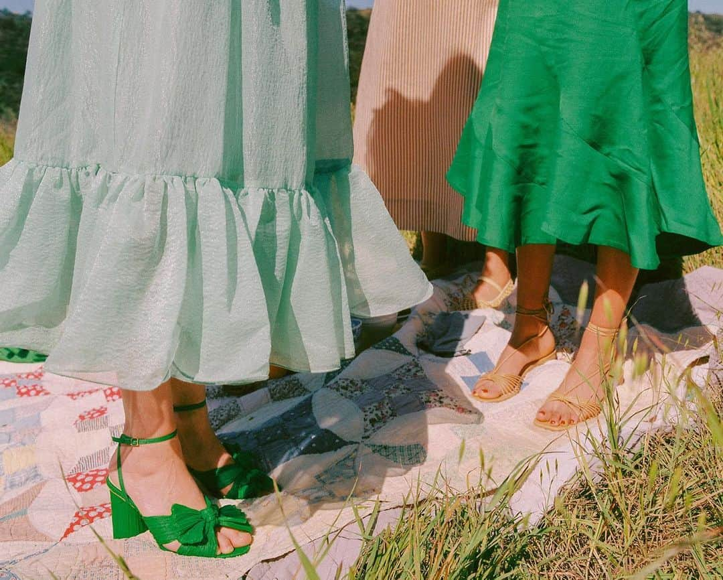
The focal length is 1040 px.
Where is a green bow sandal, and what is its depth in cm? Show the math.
Position in the image: (178, 520)
Endpoints: (106, 483), (247, 551)
Apparent span = √((247 - 106)² + (551 - 483)²) = 157 px
Actual span ≈ 20.3 cm
Distance from the camera = focal length · actual span / apparent span = 1040 · 20.3 / 157 = 134.5 cm
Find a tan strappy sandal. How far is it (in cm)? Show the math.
Position in the image: (577, 402)
Endpoints: (561, 430), (623, 320)
Apparent span = √((623 - 561)² + (430 - 320)²) = 126 px
Actual span ≈ 20.2 cm
Distance from the camera = focal length · actual span / apparent span = 1040 · 20.2 / 126 = 166.7 cm
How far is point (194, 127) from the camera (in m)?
1.192
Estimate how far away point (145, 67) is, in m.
1.185
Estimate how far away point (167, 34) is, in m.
1.169
